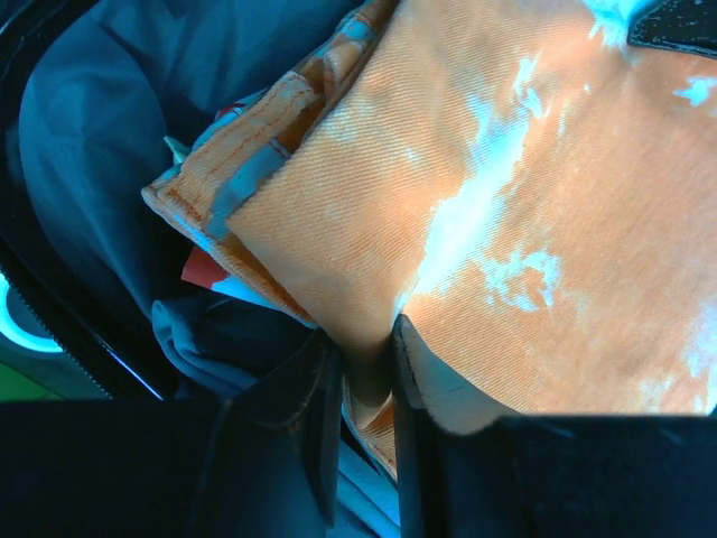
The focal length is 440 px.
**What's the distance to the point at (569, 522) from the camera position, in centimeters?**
2.9 cm

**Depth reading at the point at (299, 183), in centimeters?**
11.4 cm

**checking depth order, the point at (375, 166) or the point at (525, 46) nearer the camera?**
The point at (375, 166)

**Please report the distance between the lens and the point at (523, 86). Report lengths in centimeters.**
17.4 cm

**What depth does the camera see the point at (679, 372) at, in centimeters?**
21.4 cm

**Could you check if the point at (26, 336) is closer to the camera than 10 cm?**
No

